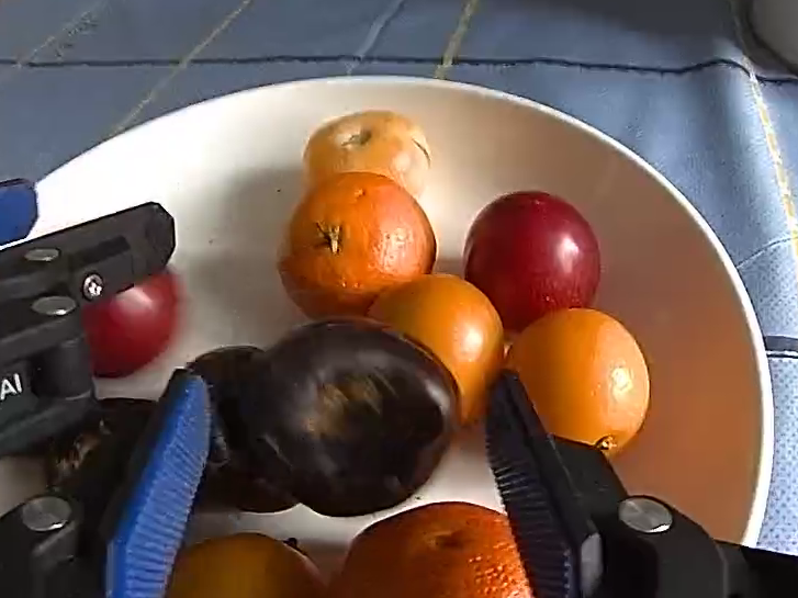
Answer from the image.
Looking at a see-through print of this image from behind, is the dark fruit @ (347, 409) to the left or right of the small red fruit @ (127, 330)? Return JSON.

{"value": "left"}

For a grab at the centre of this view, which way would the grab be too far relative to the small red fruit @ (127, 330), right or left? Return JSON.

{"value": "right"}

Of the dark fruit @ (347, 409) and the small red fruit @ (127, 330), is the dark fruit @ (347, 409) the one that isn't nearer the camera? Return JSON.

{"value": "no"}

